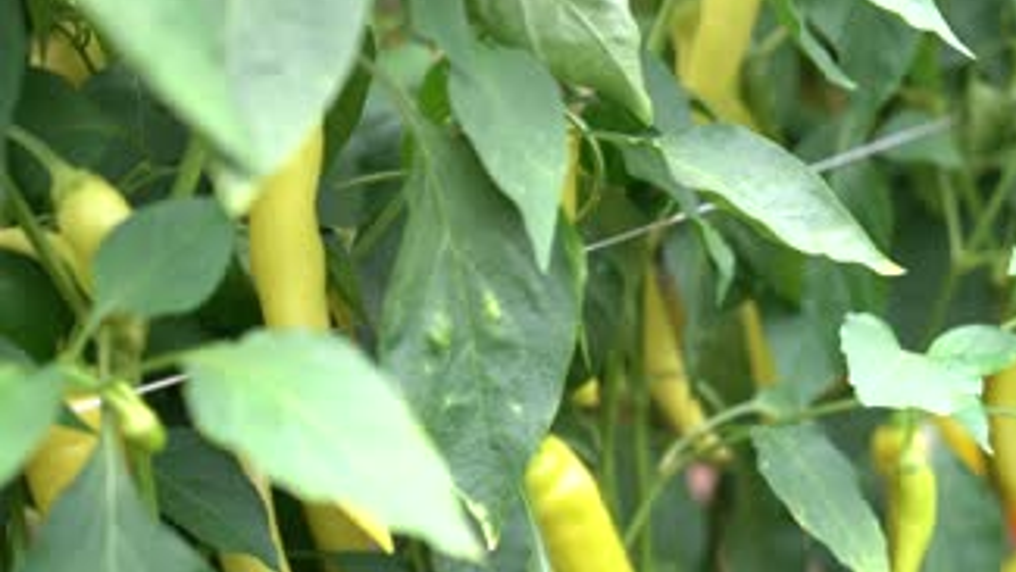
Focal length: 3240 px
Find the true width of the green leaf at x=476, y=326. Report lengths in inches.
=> 2.4 inches
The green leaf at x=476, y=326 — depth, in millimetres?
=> 1019 millimetres
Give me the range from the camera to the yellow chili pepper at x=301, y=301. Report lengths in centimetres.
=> 103.4 centimetres
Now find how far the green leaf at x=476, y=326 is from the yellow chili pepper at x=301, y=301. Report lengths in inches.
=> 2.3 inches
